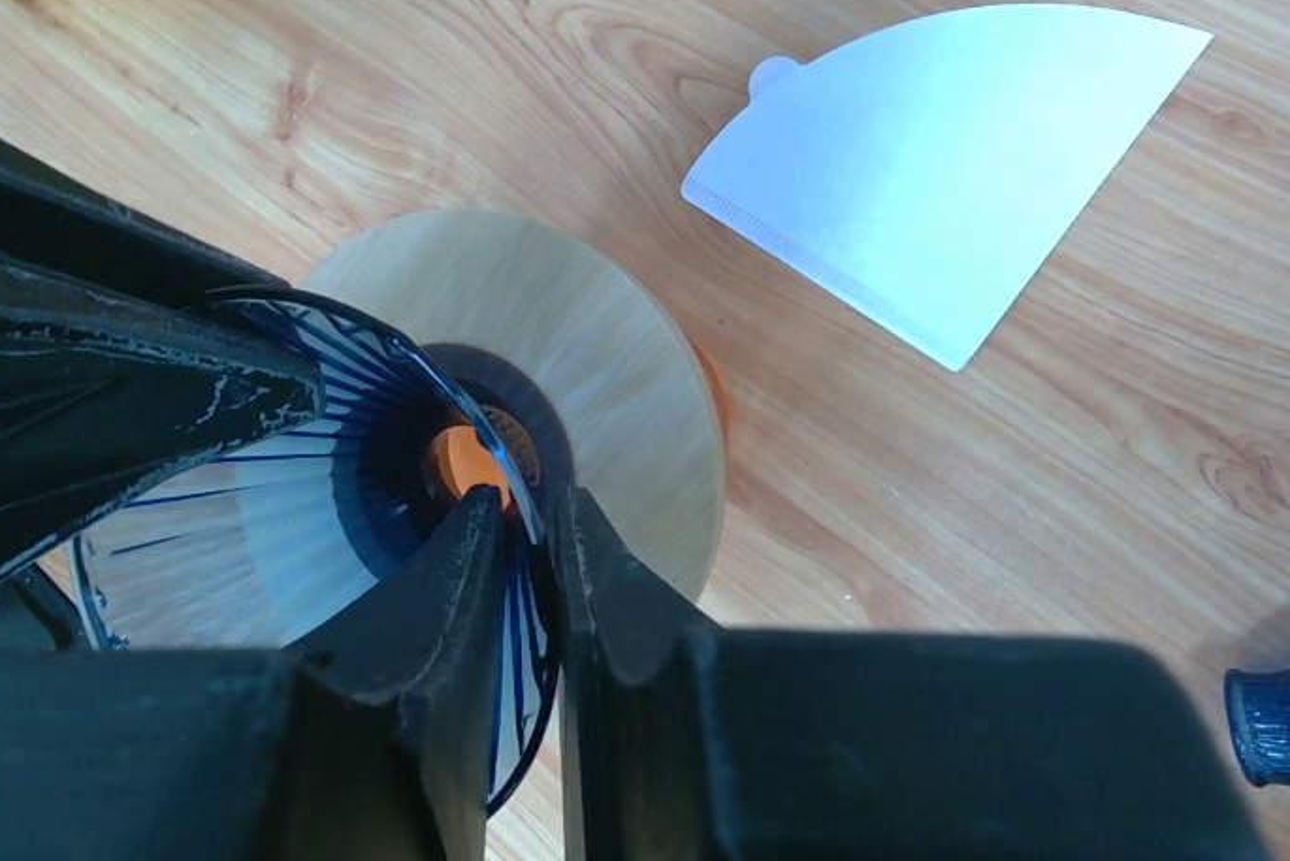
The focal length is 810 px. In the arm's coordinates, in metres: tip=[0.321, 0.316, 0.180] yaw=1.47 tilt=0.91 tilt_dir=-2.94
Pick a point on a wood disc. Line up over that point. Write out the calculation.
Wood disc: pixel (522, 309)
Going straight down, the gripper lands at: (672, 440)
Error right in the picture ≈ -0.004 m
Error up in the picture ≈ 0.038 m
Picture right, in the arm's axes = (cos(yaw), sin(yaw)) = (cos(1.47), sin(1.47)) = (0.101, 0.995)
Picture up, in the arm's axes = (-sin(yaw), cos(yaw)) = (-0.995, 0.101)
Move = error right × picture right + error up × picture up = -0.004 × (0.101, 0.995) + 0.038 × (-0.995, 0.101) = (-0.038, 0.000) m
Target = tip + move = (0.321, 0.316) + (-0.038, 0.000) = (0.283, 0.316) m
Length of the move = √((-0.038)² + 0.000²) = 0.038 m
Lined up to begin with (within 0.02 m)? 0.038 ≥ 0.02, so no
